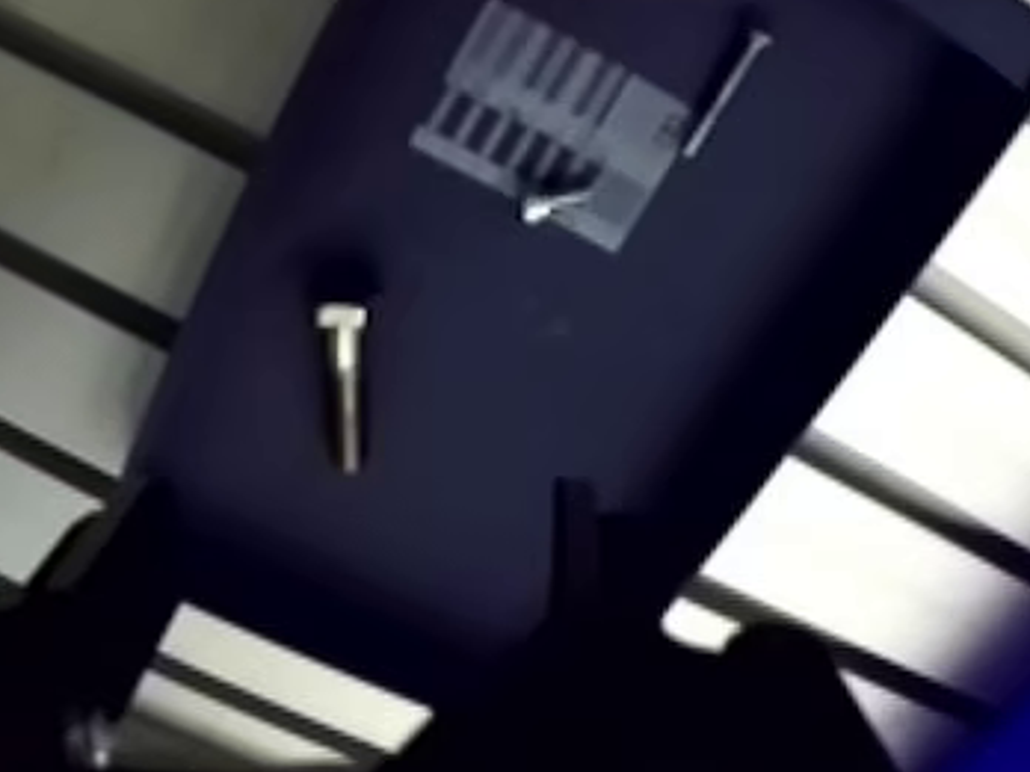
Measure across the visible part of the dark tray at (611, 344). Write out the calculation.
True span ~ 12.7 cm
Opposite edges: (300, 88), (800, 427)
Span in the image = sqrt((800 - 300)**2 + (427 - 88)**2) = 604 px
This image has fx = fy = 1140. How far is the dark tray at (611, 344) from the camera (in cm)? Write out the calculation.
Distance from the camera = focal length * true span / span in the image = 1140 * 12.7 / 604 = 24.0 cm
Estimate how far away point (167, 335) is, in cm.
26.1
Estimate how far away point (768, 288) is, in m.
0.249
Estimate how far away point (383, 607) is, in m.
0.289
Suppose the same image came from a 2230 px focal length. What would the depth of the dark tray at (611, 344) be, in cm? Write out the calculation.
Distance from the camera = focal length * true span / span in the image = 2230 * 12.7 / 604 = 46.9 cm
